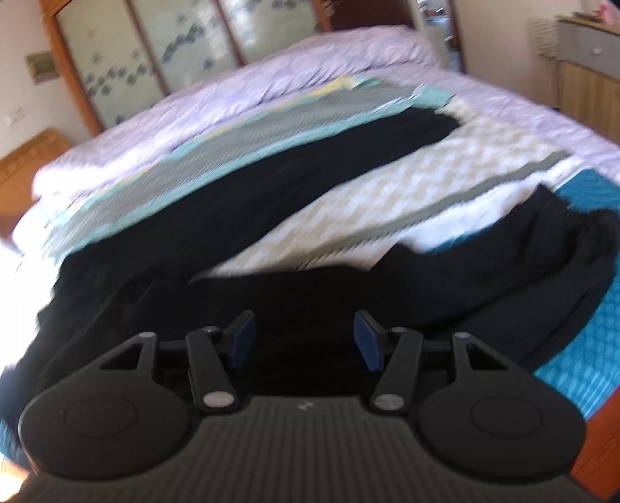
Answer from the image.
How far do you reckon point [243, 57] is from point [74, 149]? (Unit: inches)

53.1 in

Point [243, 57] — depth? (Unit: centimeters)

175.5 cm

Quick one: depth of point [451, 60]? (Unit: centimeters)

207.1 cm

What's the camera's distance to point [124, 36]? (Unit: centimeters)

140.9 cm

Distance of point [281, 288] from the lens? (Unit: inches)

10.5 in

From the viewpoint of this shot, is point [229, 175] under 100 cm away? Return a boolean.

True

